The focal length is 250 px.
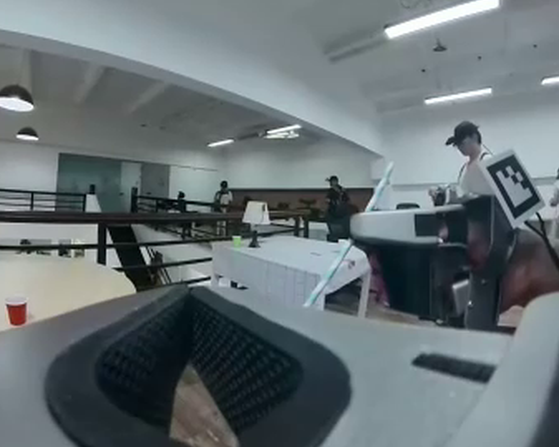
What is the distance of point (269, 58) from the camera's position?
2.62m

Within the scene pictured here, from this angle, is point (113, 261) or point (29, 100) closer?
point (29, 100)

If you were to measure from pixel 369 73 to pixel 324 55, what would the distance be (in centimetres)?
121.5

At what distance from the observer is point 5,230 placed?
3958 mm

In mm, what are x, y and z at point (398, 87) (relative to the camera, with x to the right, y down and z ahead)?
(2733, -2712, 4987)

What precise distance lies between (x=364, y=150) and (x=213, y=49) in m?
3.99

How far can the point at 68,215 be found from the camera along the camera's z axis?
122.5 cm

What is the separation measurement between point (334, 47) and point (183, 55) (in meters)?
3.01

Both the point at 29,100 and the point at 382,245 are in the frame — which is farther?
the point at 29,100

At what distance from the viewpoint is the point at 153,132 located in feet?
21.92

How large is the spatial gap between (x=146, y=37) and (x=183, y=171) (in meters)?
5.78

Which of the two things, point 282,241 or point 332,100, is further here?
point 332,100

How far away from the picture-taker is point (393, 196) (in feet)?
20.58

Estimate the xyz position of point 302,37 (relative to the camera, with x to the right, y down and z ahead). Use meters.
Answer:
(0.525, -2.680, 3.195)

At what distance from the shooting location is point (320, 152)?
22.592ft

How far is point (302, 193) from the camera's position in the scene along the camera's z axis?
709.3 cm

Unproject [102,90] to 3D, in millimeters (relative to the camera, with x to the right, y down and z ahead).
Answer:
(-4022, -3069, 4260)

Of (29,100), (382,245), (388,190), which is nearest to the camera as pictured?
(382,245)

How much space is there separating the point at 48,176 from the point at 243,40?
6368 mm

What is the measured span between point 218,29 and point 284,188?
539.9cm

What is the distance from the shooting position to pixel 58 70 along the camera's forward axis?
3.04 meters

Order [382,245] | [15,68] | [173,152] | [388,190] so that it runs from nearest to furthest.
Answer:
[382,245] → [15,68] → [388,190] → [173,152]

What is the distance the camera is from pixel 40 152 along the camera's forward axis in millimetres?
4396
